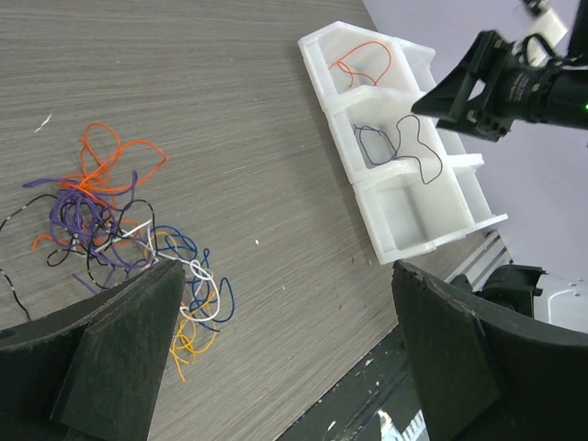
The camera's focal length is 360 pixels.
The white divided tray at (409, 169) lies roughly 0.408 m from the fingertips.
